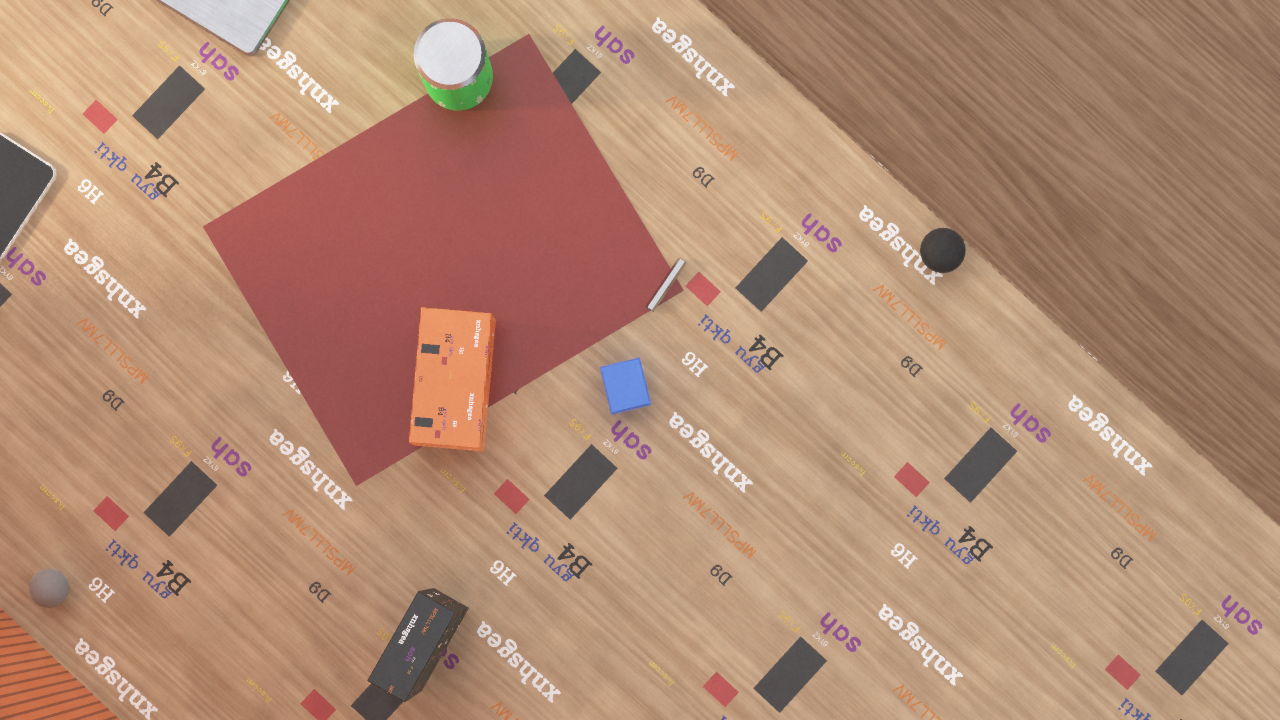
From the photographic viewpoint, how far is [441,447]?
2.46 m

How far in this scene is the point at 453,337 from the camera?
2409 millimetres

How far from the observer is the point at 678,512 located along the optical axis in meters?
2.47

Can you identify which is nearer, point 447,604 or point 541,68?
point 447,604

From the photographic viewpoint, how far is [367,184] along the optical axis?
8.179 feet

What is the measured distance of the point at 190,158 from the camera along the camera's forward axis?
2.50 meters

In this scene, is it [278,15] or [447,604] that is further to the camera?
[278,15]

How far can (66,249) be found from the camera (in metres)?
2.49

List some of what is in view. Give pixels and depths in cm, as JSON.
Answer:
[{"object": "ball", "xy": [49, 588], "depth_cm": 243.0}]

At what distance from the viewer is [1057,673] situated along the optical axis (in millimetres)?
2462

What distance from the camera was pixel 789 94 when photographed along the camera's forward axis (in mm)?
2501

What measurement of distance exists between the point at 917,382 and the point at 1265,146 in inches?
36.49

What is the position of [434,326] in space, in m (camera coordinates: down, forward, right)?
(-0.031, 2.410, -0.190)

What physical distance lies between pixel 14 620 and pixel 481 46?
27.50 inches

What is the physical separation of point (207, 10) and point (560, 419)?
51.6 centimetres

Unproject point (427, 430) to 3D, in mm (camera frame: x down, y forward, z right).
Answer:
(65, 2403, -195)

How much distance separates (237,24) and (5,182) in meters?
0.27
